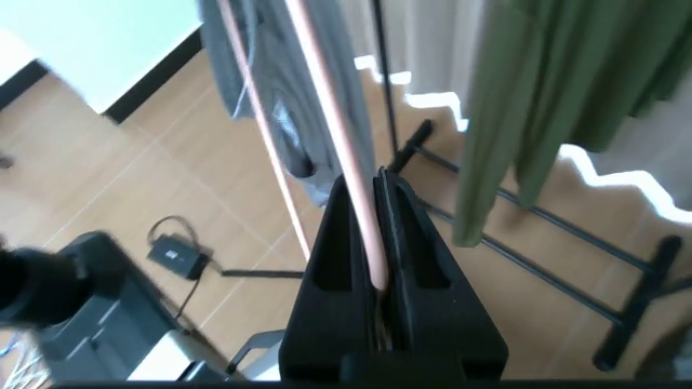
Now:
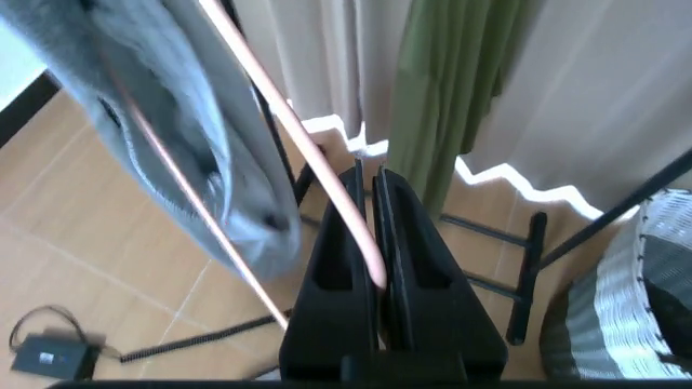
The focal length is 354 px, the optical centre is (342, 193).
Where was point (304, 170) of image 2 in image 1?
[411, 140]
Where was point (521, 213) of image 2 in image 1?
[649, 231]
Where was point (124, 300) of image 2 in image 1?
[232, 226]
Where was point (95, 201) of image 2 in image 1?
[224, 138]
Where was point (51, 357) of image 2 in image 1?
[174, 255]
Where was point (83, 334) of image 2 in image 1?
[198, 245]
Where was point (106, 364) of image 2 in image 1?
[211, 273]
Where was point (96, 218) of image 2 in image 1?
[222, 153]
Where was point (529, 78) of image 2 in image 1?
out of view
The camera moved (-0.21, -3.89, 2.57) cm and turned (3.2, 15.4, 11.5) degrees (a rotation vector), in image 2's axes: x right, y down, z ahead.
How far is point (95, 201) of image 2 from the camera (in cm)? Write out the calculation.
Same point in image 1: (224, 138)
Lens distortion: small
Without the rotation = (224, 138) rotated by (-3.2, -15.4, -11.5) degrees = (98, 190)
Shift in y = 190 - 201 = -11 px
Pixels from centre = 190 - 193 = -3 px
Depth = (focal length · move down - pixels from centre · move ahead) / shift = (354 · (-3.89) - (-3) · 2.57) / (-11) = (-1377.06 - (-7.71)) / (-11) = -1369.35 / (-11) = 124.5 cm
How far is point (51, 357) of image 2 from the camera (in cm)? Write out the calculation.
Same point in image 1: (174, 255)
Lens distortion: small
Without the rotation = (174, 255) rotated by (-3.2, -15.4, -11.5) degrees = (56, 339)
Shift in y = 339 - 357 = -18 px
Pixels from centre = 339 - 193 = 146 px
Depth = (focal length · move down - pixels from centre · move ahead) / shift = (354 · (-3.89) - 146 · 2.57) / (-18) = (-1377.06 - 375.22) / (-18) = -1752.28 / (-18) = 97.3 cm
